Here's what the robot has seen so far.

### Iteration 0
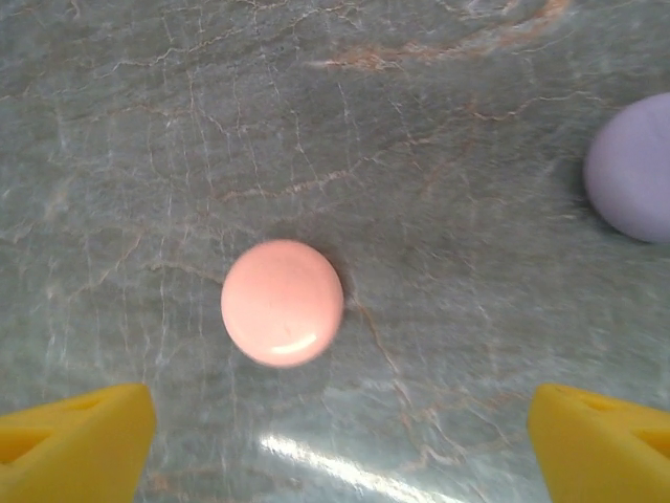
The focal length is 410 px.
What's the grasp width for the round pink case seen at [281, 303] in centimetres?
4.9 cm

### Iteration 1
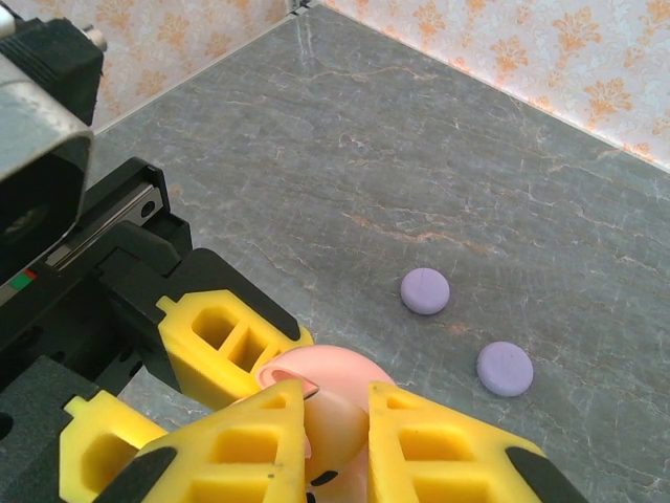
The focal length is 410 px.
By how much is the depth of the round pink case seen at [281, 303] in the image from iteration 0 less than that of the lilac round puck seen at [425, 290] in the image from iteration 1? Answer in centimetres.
25.8 cm
